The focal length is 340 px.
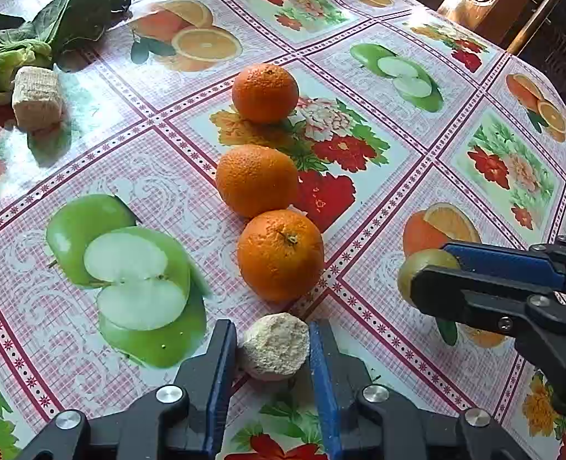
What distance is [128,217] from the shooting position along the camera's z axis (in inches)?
5.55

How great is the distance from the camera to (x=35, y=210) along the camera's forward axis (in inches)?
5.08

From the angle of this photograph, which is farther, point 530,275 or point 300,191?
point 300,191

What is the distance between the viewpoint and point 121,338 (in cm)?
11.6

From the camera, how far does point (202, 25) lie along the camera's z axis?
0.718ft

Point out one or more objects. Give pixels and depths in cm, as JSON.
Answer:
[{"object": "green fruit", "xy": [409, 266], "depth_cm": 12.7}, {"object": "pale beige block", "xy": [36, 98], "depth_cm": 13.0}, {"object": "fruit-print tablecloth", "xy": [11, 299], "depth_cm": 10.8}]

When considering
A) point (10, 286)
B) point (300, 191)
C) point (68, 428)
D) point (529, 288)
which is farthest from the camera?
point (300, 191)

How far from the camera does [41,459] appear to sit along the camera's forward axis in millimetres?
48

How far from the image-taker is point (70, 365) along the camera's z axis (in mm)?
105

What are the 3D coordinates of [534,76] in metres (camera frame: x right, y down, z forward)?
(0.301, -0.184, 0.292)

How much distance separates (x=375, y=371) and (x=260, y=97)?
14.4 centimetres

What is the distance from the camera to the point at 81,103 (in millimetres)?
164

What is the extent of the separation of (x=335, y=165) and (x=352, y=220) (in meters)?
0.036

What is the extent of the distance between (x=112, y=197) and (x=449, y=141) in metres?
0.228

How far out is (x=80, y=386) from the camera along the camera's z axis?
0.102m

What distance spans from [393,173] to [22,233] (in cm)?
20.2

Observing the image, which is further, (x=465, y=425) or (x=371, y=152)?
(x=371, y=152)

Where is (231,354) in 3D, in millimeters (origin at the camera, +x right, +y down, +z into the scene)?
(-16, 40, 104)
